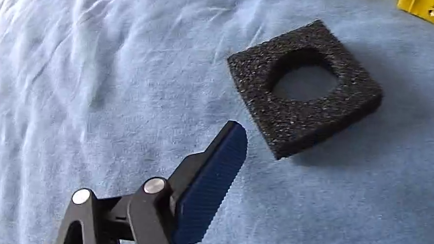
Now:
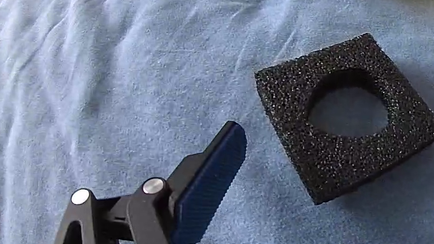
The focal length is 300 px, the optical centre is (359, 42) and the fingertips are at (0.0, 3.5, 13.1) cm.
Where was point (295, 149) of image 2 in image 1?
[256, 112]
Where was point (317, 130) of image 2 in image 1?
[274, 96]
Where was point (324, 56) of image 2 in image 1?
[281, 40]
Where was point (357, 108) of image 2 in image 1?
[312, 80]
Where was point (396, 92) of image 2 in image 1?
[341, 64]
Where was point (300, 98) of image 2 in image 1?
[261, 74]
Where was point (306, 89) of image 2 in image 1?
[266, 67]
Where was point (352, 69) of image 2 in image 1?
[305, 49]
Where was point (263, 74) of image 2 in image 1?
[233, 58]
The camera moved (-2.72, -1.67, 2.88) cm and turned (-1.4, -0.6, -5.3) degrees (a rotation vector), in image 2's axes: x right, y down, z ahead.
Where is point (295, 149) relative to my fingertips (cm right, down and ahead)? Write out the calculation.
Same point in image 1: (256, 112)
Lens distortion: small
Corrected for the turn = (256, 112) rotated by (1.4, 0.6, 5.3) degrees = (254, 95)
Shift in y = 95 - 149 = -54 px
Pixels from centre = 95 - 42 = 53 px
Depth = (focal length * move down - pixels from centre * move ahead) / shift = (300 * (-1.67) - 53 * 2.88) / (-54) = (-501 - 152.64) / (-54) = -653.64 / (-54) = 12.1 cm
Right of the camera: about -2.8 cm
Down from the camera: about 4.6 cm
Offset = (right, down, depth) - fingertips = (-2.8, 4.6, 12.1) - (0.0, 3.5, 13.1) = (-2.8, 1.1, -1.0) cm
Would the fingertips close on that exact spot? maybe
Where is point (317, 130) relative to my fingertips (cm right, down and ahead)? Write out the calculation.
Same point in image 1: (274, 96)
Lens distortion: small
Corrected for the turn = (274, 96) rotated by (1.4, 0.6, 5.3) degrees = (273, 80)
Shift in y = 80 - 130 = -50 px
Pixels from centre = 80 - 42 = 38 px
Depth = (focal length * move down - pixels from centre * move ahead) / shift = (300 * (-1.67) - 38 * 2.88) / (-50) = (-501 - 109.44) / (-50) = -610.44 / (-50) = 12.2 cm
Right of the camera: about -1.8 cm
Down from the camera: about 3.7 cm
Offset = (right, down, depth) - fingertips = (-1.8, 3.7, 12.2) - (0.0, 3.5, 13.1) = (-1.8, 0.2, -0.9) cm
Would the fingertips close on that exact spot? yes
